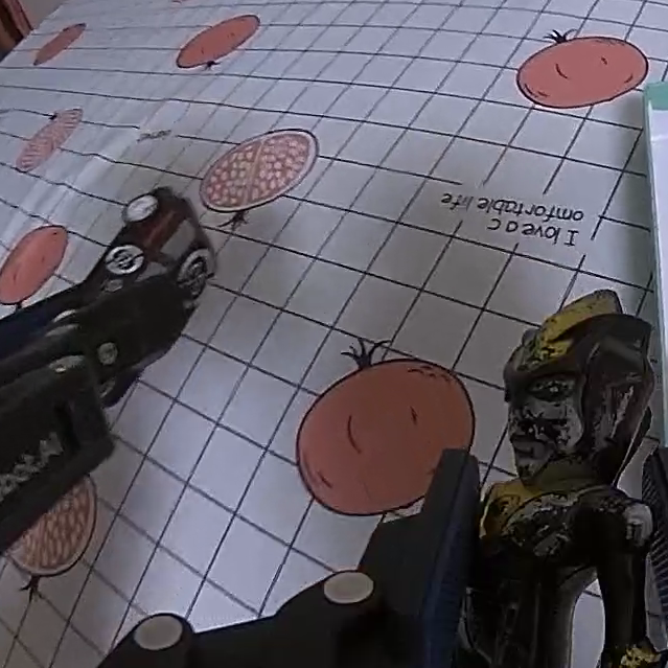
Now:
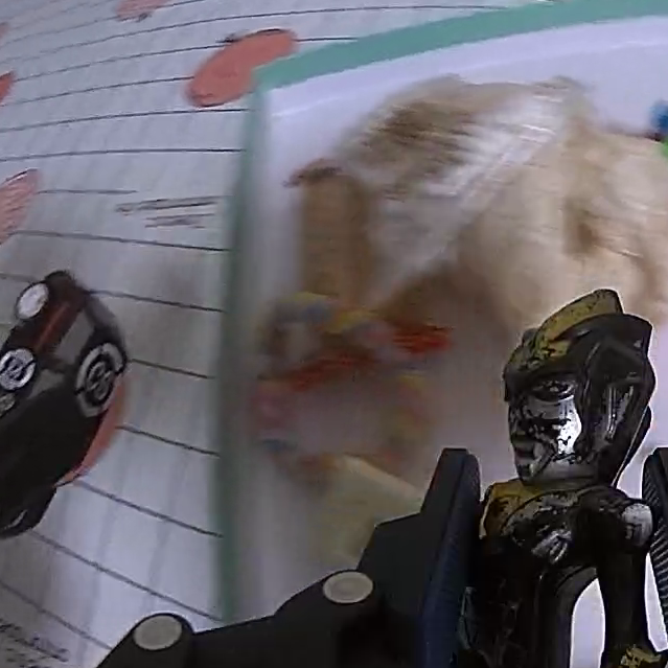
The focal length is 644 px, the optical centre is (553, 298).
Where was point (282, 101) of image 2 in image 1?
[656, 125]
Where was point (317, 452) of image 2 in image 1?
out of view
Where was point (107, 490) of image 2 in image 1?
hidden
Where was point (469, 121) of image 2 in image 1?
out of view
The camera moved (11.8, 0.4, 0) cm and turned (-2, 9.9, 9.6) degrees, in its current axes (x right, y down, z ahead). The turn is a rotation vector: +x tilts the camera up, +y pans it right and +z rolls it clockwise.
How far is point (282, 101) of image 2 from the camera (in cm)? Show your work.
In image 1: (656, 125)
Lens distortion: too large to triangulate
Estimated depth ≈ 28.5 cm
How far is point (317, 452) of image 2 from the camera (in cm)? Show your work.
In image 1: out of view, so can't triangulate
Estimated depth ≈ 20.6 cm
